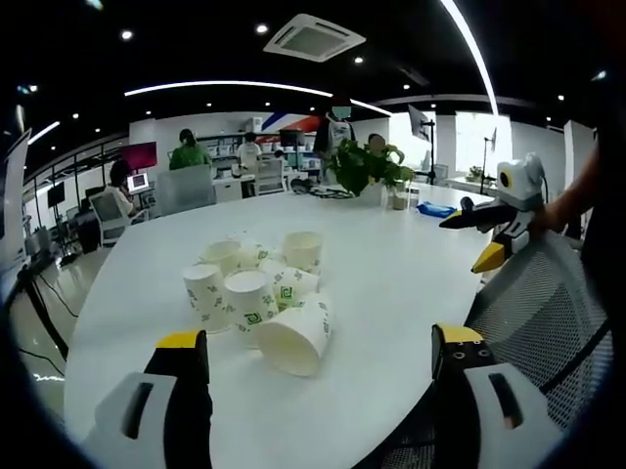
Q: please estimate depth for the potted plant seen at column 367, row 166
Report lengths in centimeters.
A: Roughly 80.4 cm
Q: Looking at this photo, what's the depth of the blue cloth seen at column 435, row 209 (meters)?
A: Roughly 0.737 m
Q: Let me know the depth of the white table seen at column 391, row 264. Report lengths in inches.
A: Roughly 15.8 in
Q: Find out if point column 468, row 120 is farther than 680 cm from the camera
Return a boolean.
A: False
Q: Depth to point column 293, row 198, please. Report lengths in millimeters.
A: Roughly 1105 mm
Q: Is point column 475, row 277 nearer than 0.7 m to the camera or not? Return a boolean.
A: True
